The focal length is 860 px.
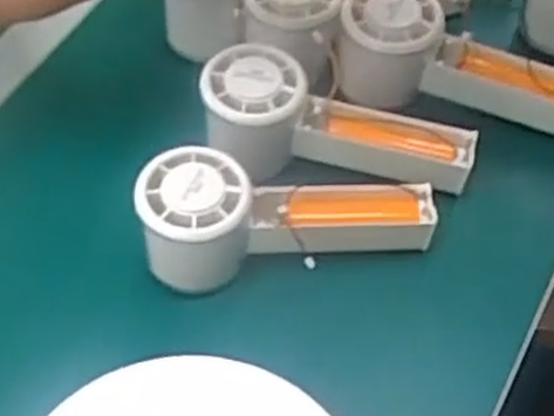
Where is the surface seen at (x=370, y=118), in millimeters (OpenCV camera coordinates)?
(52, -49, 479)

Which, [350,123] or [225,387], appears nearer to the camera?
[225,387]

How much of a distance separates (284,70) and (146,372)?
0.18 meters

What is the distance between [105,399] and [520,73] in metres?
0.29

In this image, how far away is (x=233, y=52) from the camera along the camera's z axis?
0.47 m

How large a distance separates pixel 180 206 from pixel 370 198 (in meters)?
0.10

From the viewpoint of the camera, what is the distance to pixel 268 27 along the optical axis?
0.51 m

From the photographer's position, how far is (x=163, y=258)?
1.442ft

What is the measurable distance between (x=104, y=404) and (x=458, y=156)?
22.6 centimetres

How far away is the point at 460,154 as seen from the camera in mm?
470

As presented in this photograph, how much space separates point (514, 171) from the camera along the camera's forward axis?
49.8cm

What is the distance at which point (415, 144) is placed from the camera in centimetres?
47.5

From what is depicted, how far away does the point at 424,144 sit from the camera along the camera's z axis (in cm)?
47.6

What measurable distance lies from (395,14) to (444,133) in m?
0.07

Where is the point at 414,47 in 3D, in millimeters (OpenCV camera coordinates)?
(76, -89, 482)

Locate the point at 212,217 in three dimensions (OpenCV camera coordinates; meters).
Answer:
(-0.031, 0.005, 0.417)

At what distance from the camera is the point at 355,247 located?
454mm

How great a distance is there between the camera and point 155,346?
0.50 m

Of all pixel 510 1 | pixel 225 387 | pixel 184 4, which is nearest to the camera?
pixel 225 387

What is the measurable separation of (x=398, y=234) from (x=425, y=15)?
0.13 meters

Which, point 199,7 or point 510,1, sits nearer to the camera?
point 199,7

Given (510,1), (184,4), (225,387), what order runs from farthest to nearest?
(510,1) → (184,4) → (225,387)

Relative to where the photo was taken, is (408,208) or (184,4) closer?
(408,208)
